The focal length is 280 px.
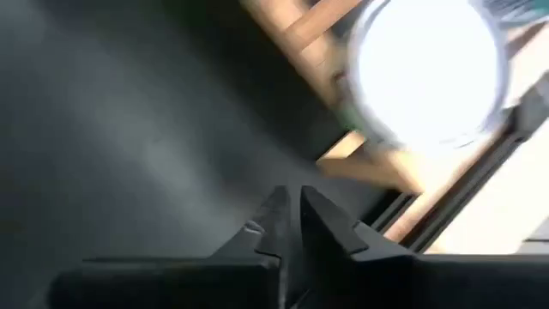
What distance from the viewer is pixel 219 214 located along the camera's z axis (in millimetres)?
315

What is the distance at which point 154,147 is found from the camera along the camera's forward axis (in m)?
0.30

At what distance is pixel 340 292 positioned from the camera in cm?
6.5

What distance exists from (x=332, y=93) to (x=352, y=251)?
119 mm

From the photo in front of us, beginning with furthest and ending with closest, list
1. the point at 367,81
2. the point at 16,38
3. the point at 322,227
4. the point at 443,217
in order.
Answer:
the point at 443,217
the point at 16,38
the point at 367,81
the point at 322,227

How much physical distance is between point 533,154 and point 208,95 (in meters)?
0.43

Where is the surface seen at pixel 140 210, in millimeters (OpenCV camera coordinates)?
(-145, 63, 301)

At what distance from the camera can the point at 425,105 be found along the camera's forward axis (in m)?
0.14

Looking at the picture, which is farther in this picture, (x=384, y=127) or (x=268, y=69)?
(x=268, y=69)

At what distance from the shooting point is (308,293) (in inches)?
12.47

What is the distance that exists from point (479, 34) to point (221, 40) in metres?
0.25

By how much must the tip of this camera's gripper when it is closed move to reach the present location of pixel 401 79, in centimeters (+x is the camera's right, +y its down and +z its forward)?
(5.1, -5.4, 2.6)

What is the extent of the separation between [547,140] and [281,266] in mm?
490

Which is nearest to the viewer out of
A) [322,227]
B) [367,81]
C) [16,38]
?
[322,227]

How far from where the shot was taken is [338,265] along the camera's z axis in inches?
2.55

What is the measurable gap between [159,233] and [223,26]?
0.792ft

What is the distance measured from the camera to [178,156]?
1.009 ft

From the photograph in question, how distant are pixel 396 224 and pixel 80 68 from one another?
0.40m

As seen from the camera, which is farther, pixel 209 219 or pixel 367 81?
pixel 209 219

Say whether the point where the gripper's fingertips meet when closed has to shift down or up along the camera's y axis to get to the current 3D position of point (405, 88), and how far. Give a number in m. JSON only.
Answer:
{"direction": "up", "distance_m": 0.050}

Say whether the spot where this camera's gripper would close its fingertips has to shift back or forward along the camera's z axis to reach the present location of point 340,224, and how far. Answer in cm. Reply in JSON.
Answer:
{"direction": "back", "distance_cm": 3.6}

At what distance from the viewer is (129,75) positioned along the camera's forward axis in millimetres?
299

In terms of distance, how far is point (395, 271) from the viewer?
42 mm

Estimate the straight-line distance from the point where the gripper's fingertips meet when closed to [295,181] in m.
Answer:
0.22

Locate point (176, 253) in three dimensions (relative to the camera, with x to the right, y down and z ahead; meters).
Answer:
(-0.108, 0.111, 0.307)

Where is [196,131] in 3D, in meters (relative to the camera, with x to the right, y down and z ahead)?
(-0.086, -0.024, 0.310)

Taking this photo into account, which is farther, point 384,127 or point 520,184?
point 520,184
